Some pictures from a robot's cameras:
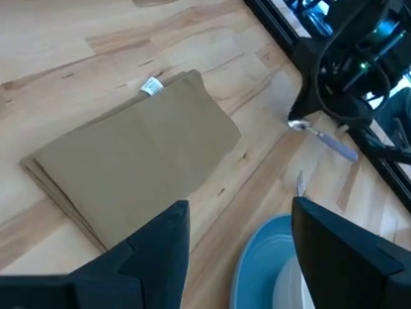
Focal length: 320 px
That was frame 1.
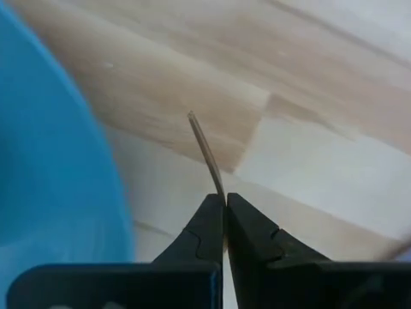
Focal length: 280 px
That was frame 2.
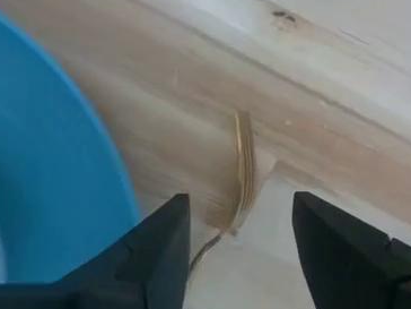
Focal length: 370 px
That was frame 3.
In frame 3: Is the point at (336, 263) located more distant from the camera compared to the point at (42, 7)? No
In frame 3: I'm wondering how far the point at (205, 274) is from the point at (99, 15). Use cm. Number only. 13.2
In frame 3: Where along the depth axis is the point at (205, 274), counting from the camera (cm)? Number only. 18.3
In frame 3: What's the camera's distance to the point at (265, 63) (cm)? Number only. 16.5
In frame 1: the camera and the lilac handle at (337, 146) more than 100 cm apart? No
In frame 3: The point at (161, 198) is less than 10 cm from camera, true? No
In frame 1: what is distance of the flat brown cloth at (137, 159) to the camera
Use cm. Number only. 31.6
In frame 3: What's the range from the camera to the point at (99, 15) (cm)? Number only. 16.2
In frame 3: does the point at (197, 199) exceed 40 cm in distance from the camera No
